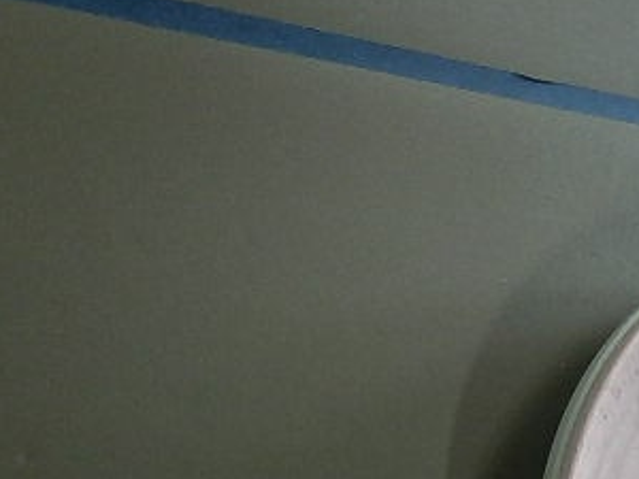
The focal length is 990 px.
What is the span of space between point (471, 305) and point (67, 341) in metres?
0.13

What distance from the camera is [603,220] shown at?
36.2 cm

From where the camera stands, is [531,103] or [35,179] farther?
[531,103]

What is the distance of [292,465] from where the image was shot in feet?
1.02

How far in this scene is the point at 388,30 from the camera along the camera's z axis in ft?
1.12

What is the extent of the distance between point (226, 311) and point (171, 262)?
0.072ft

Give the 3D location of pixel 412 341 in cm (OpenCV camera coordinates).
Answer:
(3.1, 3.4, 33.0)

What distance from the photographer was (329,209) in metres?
0.33

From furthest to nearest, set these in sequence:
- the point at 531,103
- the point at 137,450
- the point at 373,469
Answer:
the point at 531,103, the point at 373,469, the point at 137,450

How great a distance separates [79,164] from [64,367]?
59mm

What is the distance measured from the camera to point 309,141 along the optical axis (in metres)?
0.33

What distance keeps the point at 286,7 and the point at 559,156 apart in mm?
110

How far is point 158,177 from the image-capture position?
0.31 meters

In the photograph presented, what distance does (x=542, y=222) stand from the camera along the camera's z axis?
352 millimetres

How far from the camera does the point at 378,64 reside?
1.107 ft

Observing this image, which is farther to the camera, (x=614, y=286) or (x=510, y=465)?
(x=614, y=286)

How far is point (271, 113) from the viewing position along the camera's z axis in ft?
1.06

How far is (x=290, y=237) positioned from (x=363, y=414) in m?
0.06

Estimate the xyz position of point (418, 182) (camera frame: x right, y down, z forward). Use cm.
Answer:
(3.4, -2.0, 33.8)

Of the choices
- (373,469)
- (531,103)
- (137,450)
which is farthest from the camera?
(531,103)

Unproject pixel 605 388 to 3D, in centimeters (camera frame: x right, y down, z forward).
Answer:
(9.3, 4.8, 31.2)

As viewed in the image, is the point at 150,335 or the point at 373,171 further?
the point at 373,171

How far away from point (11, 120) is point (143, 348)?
2.91 inches
